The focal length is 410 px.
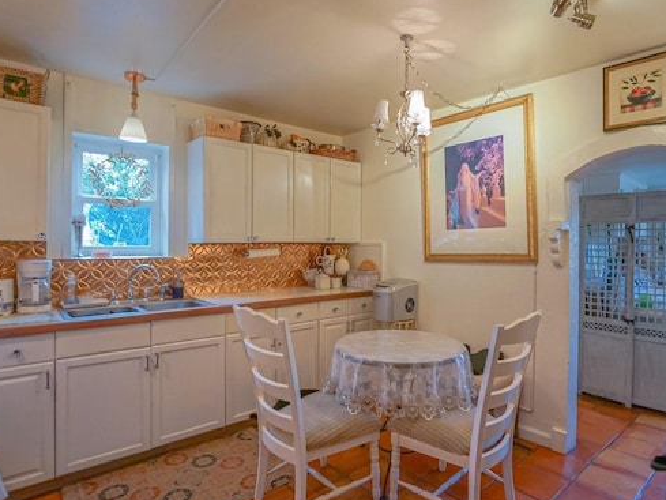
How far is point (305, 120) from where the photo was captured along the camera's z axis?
373cm

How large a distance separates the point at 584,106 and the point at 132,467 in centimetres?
355

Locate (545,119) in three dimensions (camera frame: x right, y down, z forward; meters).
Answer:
(1.44, -0.89, 2.60)

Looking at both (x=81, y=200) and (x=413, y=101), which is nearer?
(x=413, y=101)

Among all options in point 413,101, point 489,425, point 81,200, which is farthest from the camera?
point 81,200

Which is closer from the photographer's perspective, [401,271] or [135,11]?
[135,11]

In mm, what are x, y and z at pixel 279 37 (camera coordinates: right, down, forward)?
(-277, -1147, 2200)

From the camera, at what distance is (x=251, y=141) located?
3.40 meters

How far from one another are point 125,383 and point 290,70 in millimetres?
2161

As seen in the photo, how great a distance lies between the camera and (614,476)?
2.24 meters

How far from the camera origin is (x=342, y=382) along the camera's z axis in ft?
6.72

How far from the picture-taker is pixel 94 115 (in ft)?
9.72

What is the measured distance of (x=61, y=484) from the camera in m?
2.42

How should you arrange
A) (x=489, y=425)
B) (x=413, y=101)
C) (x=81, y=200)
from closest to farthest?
1. (x=489, y=425)
2. (x=413, y=101)
3. (x=81, y=200)

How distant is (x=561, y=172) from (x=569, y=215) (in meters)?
0.29

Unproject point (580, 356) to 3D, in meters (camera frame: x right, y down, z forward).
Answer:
(2.32, 0.99, 3.60)

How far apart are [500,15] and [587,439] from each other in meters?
2.76

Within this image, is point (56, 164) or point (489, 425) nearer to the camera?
point (489, 425)

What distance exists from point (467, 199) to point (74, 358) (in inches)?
107

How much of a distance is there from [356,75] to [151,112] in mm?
1590

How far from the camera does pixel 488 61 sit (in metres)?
2.37

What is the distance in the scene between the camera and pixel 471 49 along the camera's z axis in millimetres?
2219

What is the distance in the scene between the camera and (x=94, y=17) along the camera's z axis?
2.08 meters
